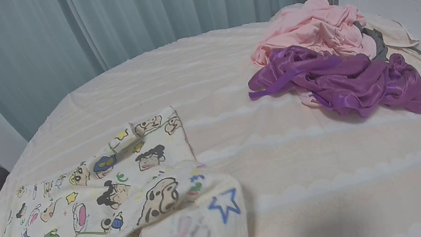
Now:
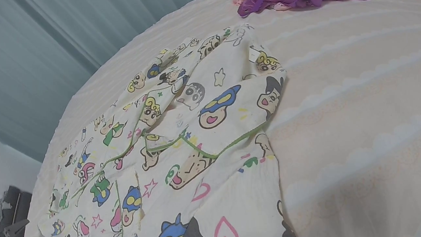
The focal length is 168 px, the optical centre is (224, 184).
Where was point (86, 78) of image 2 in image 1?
[87, 77]
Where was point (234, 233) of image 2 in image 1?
out of view
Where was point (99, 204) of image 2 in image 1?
out of view
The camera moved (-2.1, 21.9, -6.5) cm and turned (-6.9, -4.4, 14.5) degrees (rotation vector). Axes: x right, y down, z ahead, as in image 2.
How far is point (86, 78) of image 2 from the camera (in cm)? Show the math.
Match in image 1: (87, 77)
Lens distortion: too large to triangulate
Estimated depth ≈ 107.6 cm
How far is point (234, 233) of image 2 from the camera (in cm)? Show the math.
Match in image 1: out of view, so can't triangulate
Estimated depth ≈ 11.4 cm
